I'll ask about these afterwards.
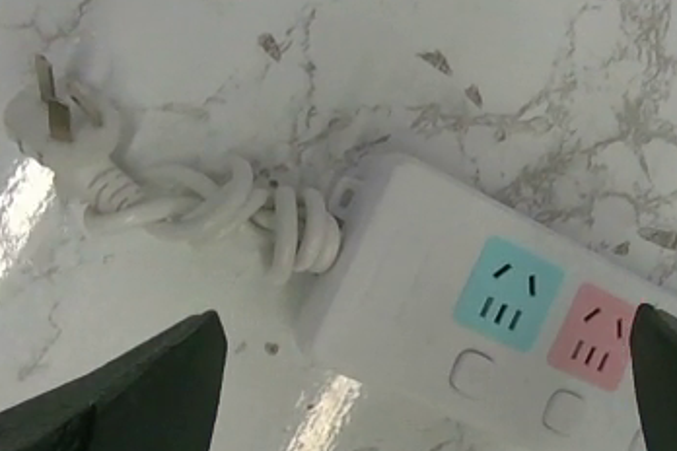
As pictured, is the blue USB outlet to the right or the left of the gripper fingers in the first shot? right
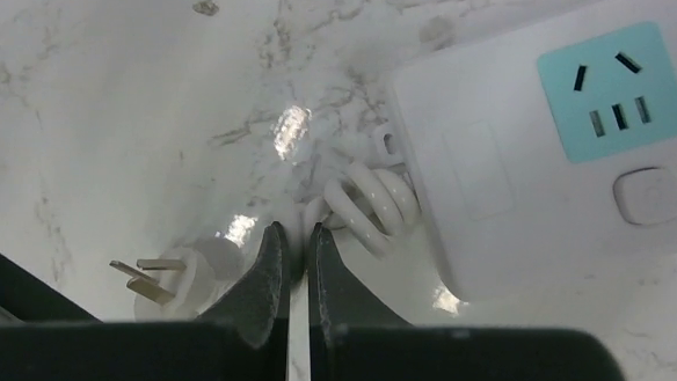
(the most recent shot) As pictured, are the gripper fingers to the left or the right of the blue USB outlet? left
